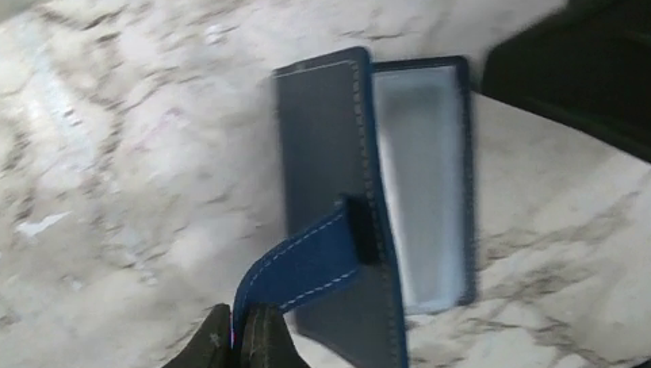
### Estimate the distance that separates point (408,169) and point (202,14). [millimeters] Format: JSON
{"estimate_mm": 98}

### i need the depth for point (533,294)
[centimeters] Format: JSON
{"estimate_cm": 27.2}

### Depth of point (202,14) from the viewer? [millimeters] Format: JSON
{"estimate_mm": 223}

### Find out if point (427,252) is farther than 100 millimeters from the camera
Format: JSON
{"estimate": true}

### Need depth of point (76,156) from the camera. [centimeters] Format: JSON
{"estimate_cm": 21.4}

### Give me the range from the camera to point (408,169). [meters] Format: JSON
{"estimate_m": 0.237}

